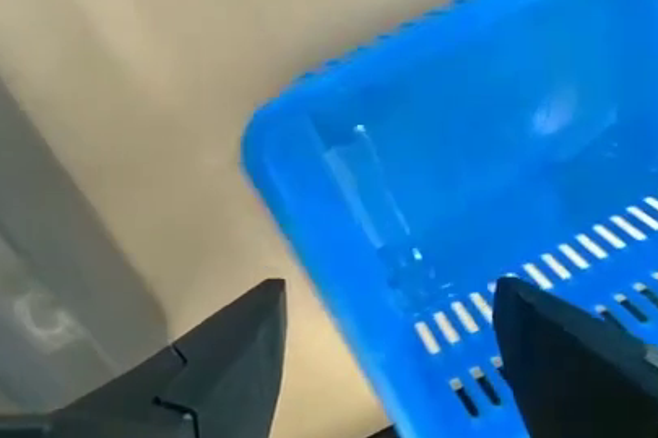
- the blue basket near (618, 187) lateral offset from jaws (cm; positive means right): 8.2
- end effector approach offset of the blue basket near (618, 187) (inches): 3.4
